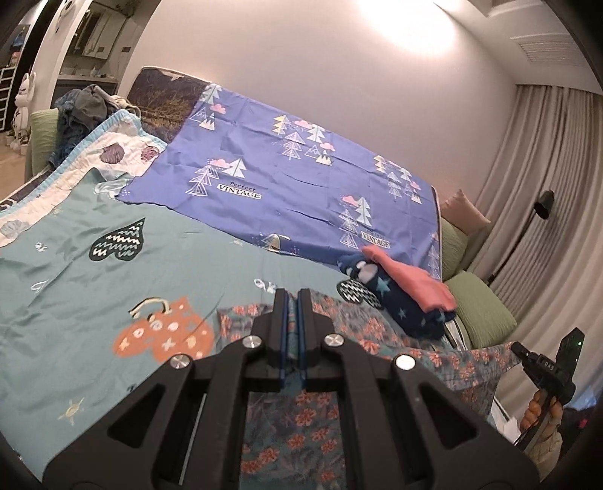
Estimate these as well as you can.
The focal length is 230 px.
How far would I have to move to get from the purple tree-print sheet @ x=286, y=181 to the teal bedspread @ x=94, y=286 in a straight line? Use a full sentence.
Measured point to point, the purple tree-print sheet @ x=286, y=181 and the teal bedspread @ x=94, y=286 are 82 cm apart.
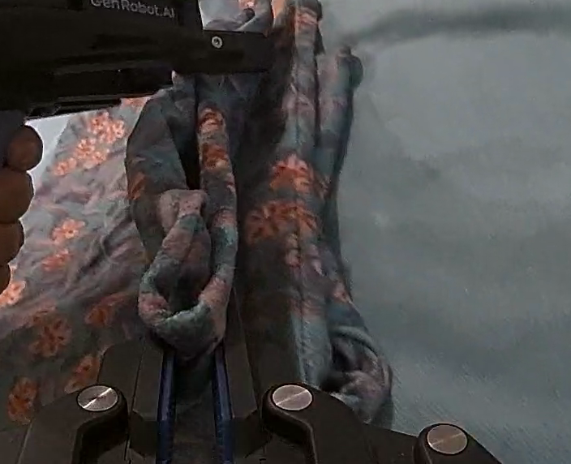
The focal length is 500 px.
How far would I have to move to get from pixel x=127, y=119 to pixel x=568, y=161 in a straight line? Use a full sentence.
Measured point to point, pixel x=127, y=119 and pixel x=568, y=161 are 28 cm apart.
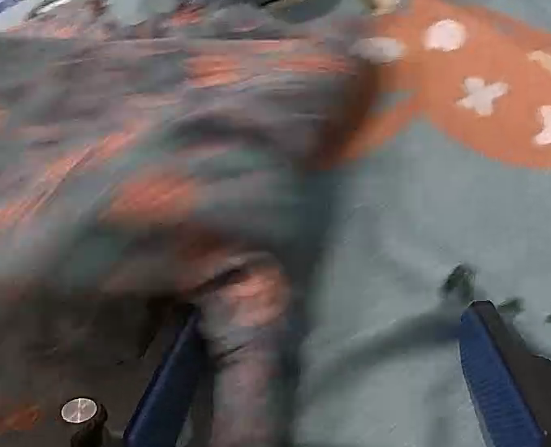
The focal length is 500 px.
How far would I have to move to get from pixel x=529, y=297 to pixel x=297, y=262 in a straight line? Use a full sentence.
Measured point to point, pixel x=529, y=297 and pixel x=297, y=262 are 6 cm apart.
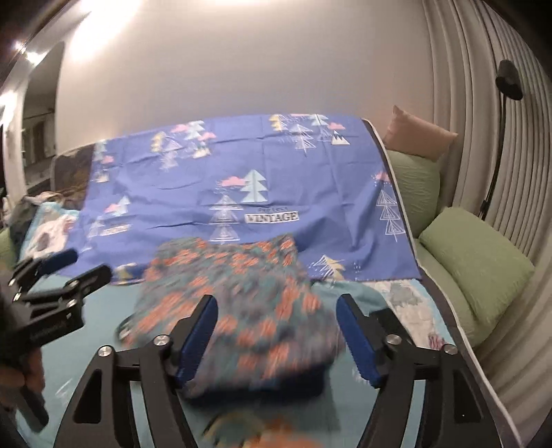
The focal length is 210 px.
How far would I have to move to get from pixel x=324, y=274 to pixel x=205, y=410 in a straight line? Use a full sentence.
Measured point to point, pixel x=324, y=274 and pixel x=205, y=410 are 40 cm apart.
